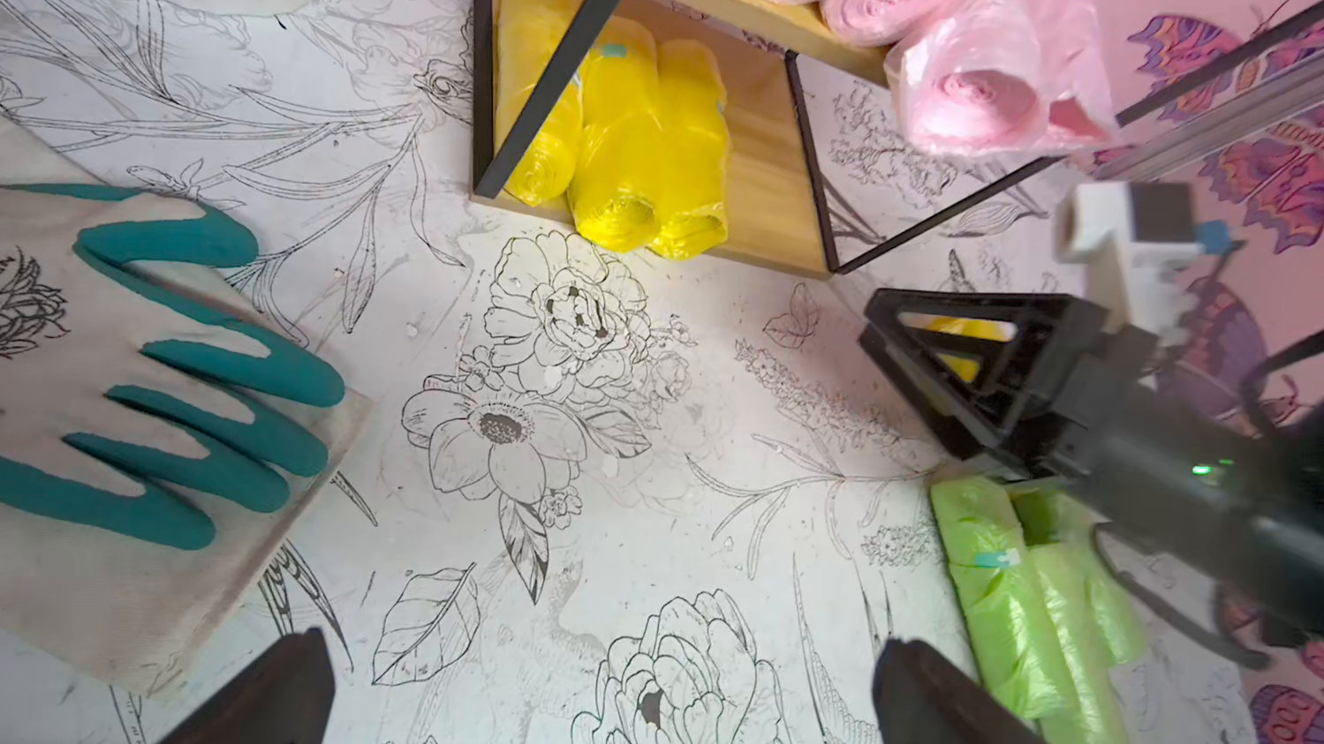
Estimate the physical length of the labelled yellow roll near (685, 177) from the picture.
Approximately 0.147 m.
